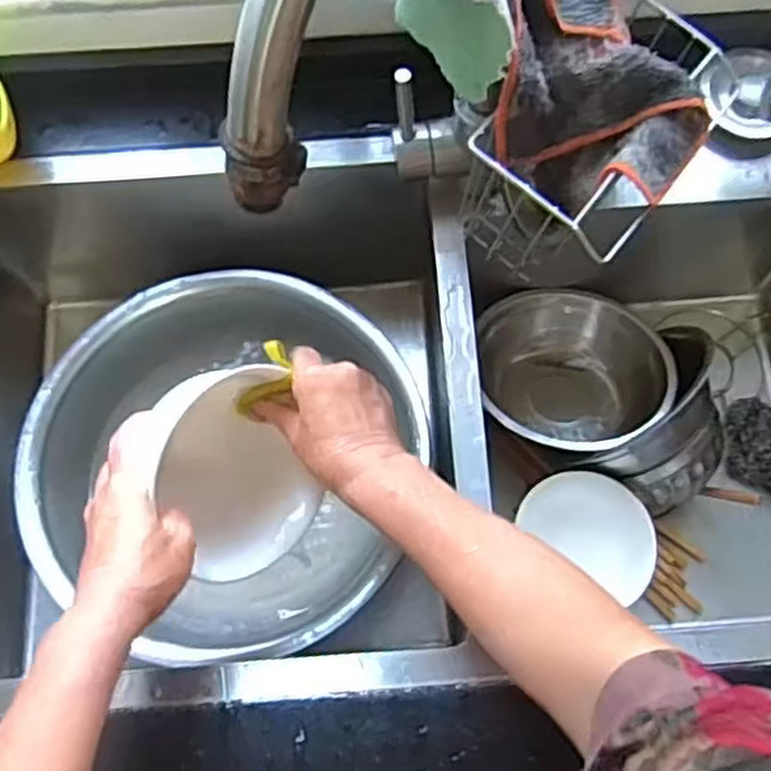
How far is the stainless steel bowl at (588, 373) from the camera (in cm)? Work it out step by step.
Edges: (478, 373), (676, 373)
Physical size ≈ 17.7 cm
Size in the image = 676 - 478 = 198 px
Focal length ≈ 800 px
Distance from the camera = focal length · physical size / size in the image = 800 · 17.7 / 198 = 71.5 cm
